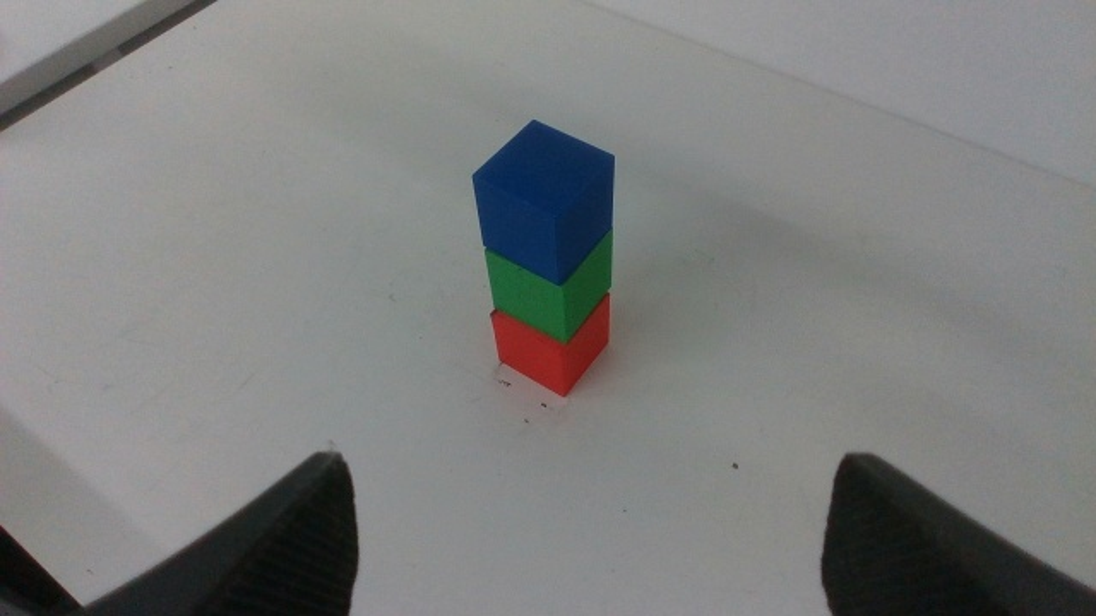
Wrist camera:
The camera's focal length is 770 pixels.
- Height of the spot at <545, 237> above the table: 13.8 cm
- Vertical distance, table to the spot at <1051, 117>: 5.1 cm
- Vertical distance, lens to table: 41.5 cm
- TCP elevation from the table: 30.0 cm
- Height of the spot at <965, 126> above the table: 1.8 cm
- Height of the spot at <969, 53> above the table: 7.5 cm
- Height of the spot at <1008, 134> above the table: 2.6 cm
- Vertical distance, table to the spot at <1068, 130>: 4.7 cm
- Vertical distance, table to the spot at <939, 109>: 2.4 cm
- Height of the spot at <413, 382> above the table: 0.0 cm
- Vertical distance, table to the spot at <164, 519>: 0.0 cm
